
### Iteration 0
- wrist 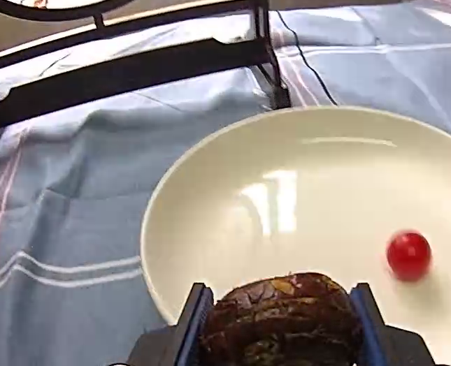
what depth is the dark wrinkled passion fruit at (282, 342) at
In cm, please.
8.9 cm

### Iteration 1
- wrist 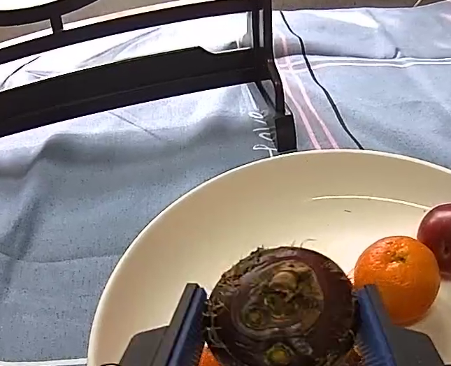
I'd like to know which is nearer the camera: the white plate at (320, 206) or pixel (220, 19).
The white plate at (320, 206)
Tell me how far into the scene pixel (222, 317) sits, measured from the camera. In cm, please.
10.7 cm
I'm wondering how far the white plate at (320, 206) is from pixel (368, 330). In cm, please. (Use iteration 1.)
17.2 cm
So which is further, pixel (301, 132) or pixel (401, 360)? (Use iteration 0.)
Pixel (301, 132)
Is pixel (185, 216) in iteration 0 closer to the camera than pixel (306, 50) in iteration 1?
Yes
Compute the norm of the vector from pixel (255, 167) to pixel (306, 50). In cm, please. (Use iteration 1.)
26.0 cm
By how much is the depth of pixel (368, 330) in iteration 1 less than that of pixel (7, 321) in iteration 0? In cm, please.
15.2 cm
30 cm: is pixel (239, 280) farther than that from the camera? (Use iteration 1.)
No
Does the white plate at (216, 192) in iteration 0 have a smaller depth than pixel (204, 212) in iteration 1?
No
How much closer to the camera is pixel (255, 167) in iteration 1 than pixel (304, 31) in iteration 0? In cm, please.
32.7 cm
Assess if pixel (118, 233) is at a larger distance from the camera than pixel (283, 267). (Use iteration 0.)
Yes
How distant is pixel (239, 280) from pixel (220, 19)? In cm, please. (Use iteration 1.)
50.6 cm
